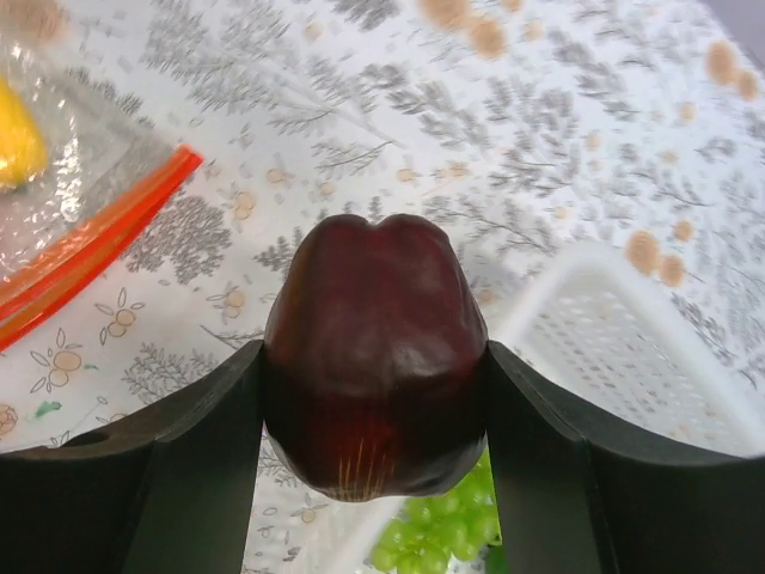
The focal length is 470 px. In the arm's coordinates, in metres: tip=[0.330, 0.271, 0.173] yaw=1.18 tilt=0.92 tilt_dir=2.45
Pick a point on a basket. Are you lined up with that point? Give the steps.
Basket: at (646, 359)
Going straight down, the gripper lands at: (378, 352)
Offset right in the picture ≈ 0.213 m
Offset up in the picture ≈ -0.025 m
Picture right, in the arm's axes = (cos(yaw), sin(yaw)) = (cos(1.18), sin(1.18)) = (0.381, 0.925)
Picture up, in the arm's axes = (-sin(yaw), cos(yaw)) = (-0.925, 0.381)
Move = offset right · picture right + offset up · picture up = 0.213 · (0.381, 0.925) + (-0.025) · (-0.925, 0.381) = (0.104, 0.188) m
Goal = tip + move = (0.330, 0.271) + (0.104, 0.188) = (0.434, 0.459) m
Distance to move = √(0.104² + 0.188²) = 0.215 m
Lined up (within 0.02 m)? 0.215 ≥ 0.02, so no
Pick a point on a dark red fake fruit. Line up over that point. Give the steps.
Dark red fake fruit: at (374, 353)
Going straight down, the gripper lands at: (378, 352)
Offset right in the picture ≈ -0.011 m
Offset up in the picture ≈ 0.004 m
Picture right, in the arm's axes = (cos(yaw), sin(yaw)) = (cos(1.18), sin(1.18)) = (0.381, 0.925)
Picture up, in the arm's axes = (-sin(yaw), cos(yaw)) = (-0.925, 0.381)
Move = offset right · picture right + offset up · picture up = -0.011 · (0.381, 0.925) + 0.004 · (-0.925, 0.381) = (-0.008, -0.009) m
Goal = tip + move = (0.330, 0.271) + (-0.008, -0.009) = (0.322, 0.262) m
Distance to move = √((-0.008)² + (-0.009)²) = 0.012 m
Lined up before the move (within 0.02 m)? 0.012 < 0.02, so yes
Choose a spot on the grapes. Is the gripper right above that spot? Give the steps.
Grapes: at (442, 538)
Going straight down, the gripper lands at: (378, 352)
Offset right in the picture ≈ 0.093 m
Offset up in the picture ≈ -0.145 m
Picture right, in the arm's axes = (cos(yaw), sin(yaw)) = (cos(1.18), sin(1.18)) = (0.381, 0.925)
Picture up, in the arm's axes = (-sin(yaw), cos(yaw)) = (-0.925, 0.381)
Move = offset right · picture right + offset up · picture up = 0.093 · (0.381, 0.925) + (-0.145) · (-0.925, 0.381) = (0.170, 0.031) m
Goal = tip + move = (0.330, 0.271) + (0.170, 0.031) = (0.500, 0.302) m
Distance to move = √(0.170² + 0.031²) = 0.173 m
Lined up (within 0.02 m)? 0.173 ≥ 0.02, so no
